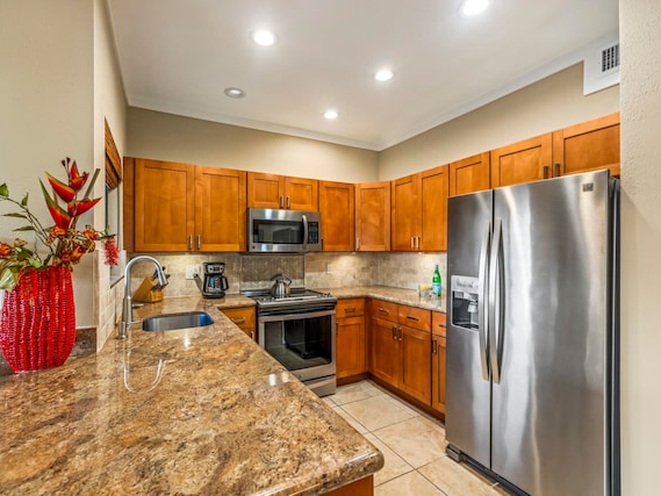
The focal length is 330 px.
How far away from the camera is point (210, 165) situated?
3.24 m

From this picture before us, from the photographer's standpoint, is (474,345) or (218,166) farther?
(218,166)

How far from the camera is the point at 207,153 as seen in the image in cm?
323

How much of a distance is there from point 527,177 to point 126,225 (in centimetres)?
308

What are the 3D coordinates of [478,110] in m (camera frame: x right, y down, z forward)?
(1.33, -1.24, 3.03)

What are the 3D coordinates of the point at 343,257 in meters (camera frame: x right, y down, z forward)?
(0.15, 0.11, 3.98)

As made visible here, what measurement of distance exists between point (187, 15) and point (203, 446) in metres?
2.20

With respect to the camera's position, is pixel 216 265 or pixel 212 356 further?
pixel 216 265

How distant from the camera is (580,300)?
1.58 m

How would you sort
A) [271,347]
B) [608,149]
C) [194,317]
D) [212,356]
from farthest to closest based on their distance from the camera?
[271,347] > [194,317] > [608,149] > [212,356]

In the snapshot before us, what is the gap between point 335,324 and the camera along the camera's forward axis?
3152 mm

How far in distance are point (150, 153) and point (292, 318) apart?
6.55 ft

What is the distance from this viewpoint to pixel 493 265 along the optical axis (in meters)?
1.89

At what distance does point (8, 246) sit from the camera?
1.06 metres

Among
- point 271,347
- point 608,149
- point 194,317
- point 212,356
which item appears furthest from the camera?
point 271,347

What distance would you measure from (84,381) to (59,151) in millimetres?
904

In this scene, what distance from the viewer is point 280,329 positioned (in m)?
2.94

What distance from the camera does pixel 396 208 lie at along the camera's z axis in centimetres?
353

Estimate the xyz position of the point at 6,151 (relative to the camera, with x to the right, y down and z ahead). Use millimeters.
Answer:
(-1237, -367, 1212)

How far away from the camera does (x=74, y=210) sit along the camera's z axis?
1.18 metres

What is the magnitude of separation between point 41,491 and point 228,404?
1.35ft

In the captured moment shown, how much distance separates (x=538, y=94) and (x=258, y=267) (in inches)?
113
